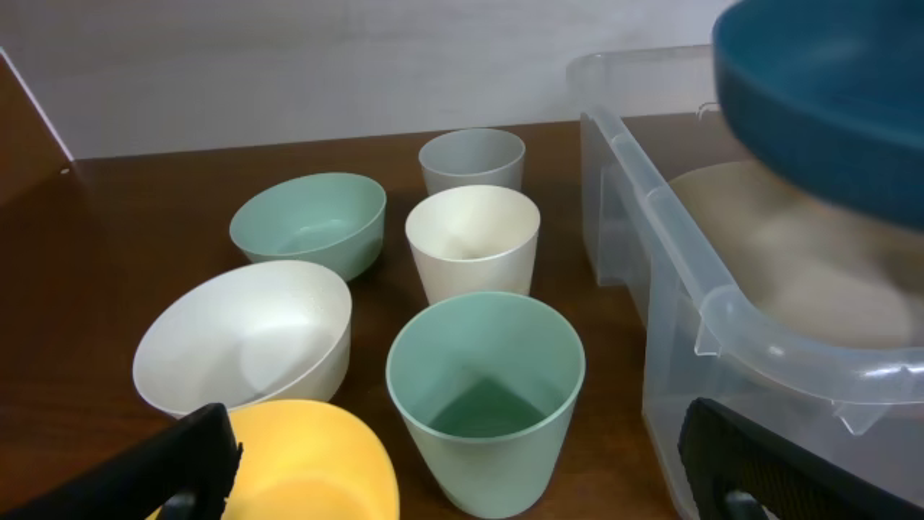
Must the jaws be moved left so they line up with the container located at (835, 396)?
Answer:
no
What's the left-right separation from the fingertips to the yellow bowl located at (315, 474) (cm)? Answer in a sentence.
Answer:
The horizontal offset in the image from the tool tip to the yellow bowl located at (315, 474) is 7.4 cm to the left.
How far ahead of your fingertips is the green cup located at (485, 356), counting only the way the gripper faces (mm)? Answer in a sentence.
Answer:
Along the gripper's pointing direction, the green cup located at (485, 356) lies ahead of the fingertips by 117 mm.
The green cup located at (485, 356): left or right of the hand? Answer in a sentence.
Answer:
Horizontally, the green cup located at (485, 356) is offset from the gripper to the right.
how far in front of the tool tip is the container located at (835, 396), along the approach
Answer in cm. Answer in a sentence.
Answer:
For the fingertips to be even with the container located at (835, 396), the arm must advance 1.2 cm.
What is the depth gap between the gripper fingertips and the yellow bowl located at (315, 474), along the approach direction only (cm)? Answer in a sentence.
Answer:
Ignoring sideways offset, the yellow bowl located at (315, 474) is ahead of the fingertips along the tool axis by 9.2 cm.
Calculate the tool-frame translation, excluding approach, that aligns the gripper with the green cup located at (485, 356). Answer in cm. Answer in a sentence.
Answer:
The gripper should go 1.1 cm to the right and 7.2 cm down.
